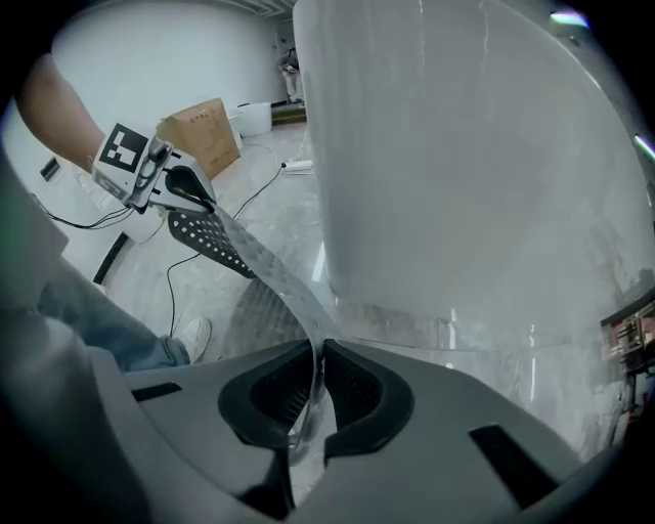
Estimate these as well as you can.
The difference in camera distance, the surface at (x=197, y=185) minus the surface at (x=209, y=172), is -86.4 centimeters.
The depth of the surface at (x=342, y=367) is 8.7 centimeters.
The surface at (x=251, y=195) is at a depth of 84.2 centimeters.
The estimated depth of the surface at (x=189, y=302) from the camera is 50.3 centimeters.
